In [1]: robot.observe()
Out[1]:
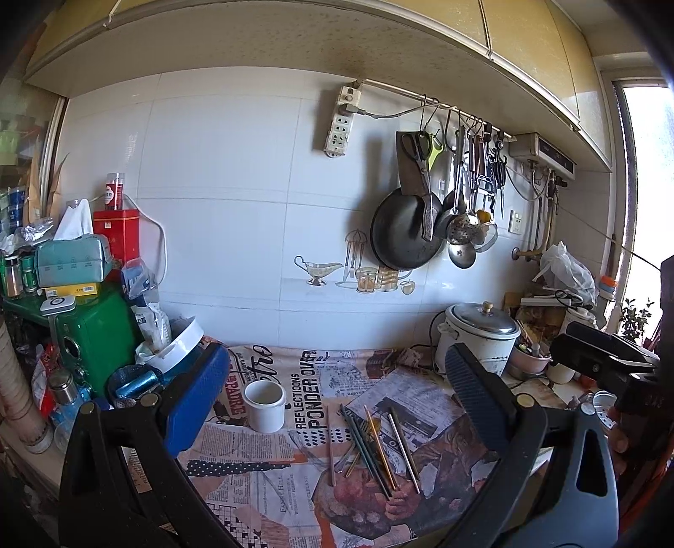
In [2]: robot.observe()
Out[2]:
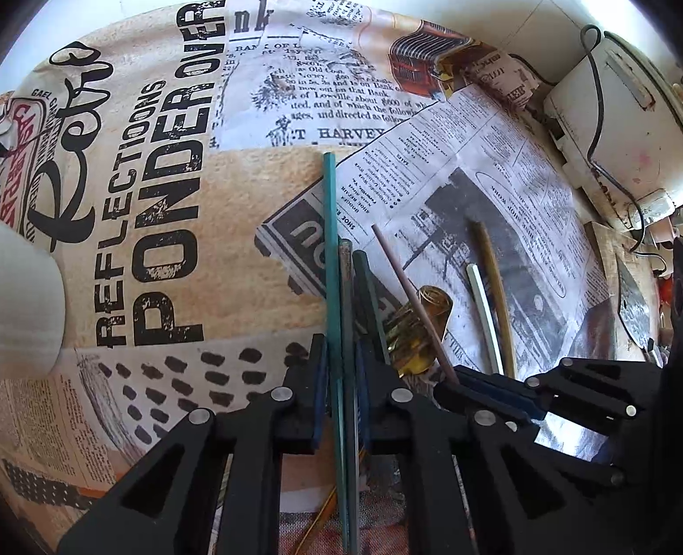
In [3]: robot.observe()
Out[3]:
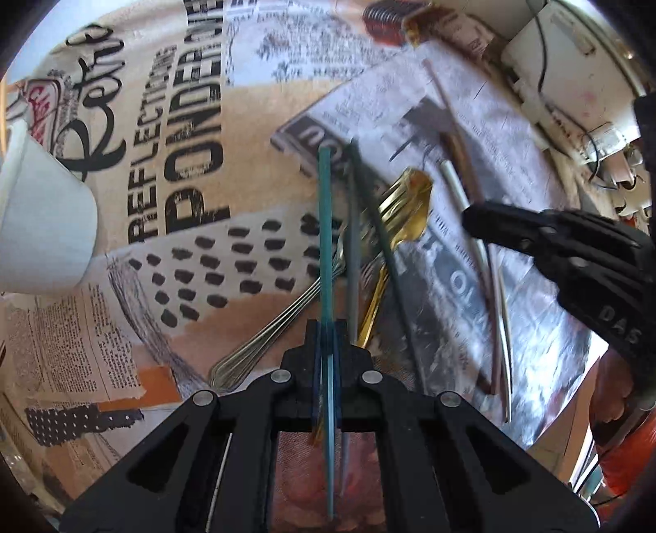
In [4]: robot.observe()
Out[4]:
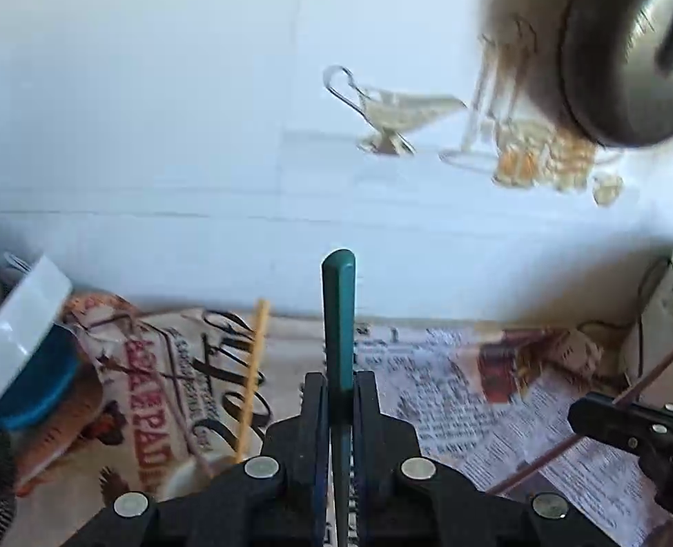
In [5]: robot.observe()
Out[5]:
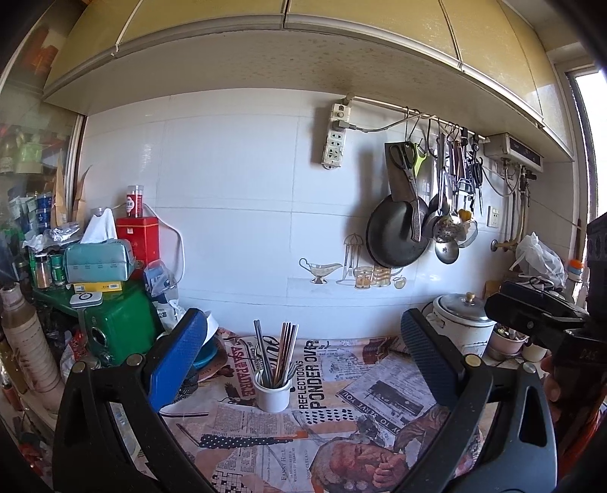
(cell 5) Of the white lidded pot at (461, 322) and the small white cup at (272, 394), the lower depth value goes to the small white cup.
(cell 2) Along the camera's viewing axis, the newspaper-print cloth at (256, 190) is 13.9 cm out.
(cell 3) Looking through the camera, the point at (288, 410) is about 6.7 cm away.
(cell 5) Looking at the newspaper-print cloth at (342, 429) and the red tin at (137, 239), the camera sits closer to the newspaper-print cloth.
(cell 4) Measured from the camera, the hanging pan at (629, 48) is 25.7 cm away.
